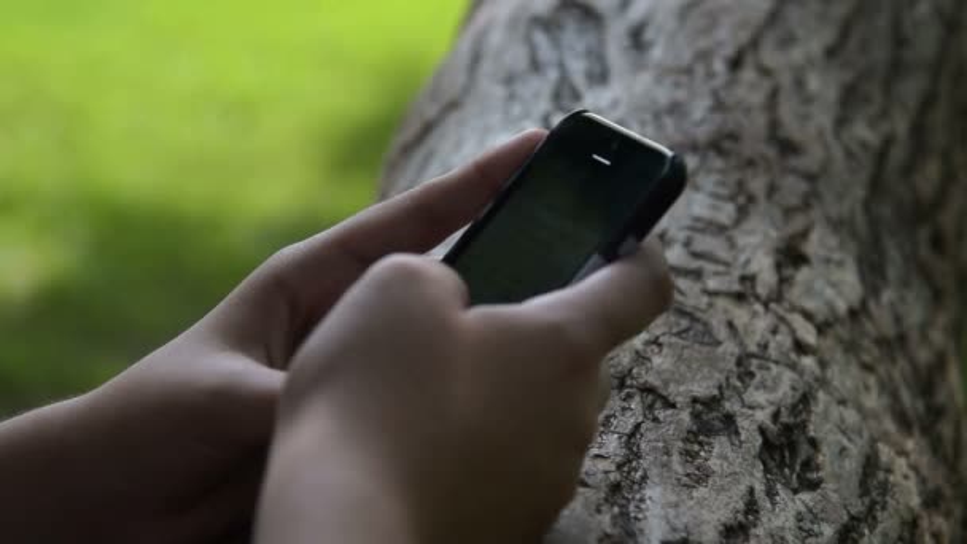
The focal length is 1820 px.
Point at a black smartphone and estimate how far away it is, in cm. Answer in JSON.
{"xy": [568, 212], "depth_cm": 77.1}
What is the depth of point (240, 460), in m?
0.765
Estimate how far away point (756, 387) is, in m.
0.917
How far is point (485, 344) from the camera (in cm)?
68.6
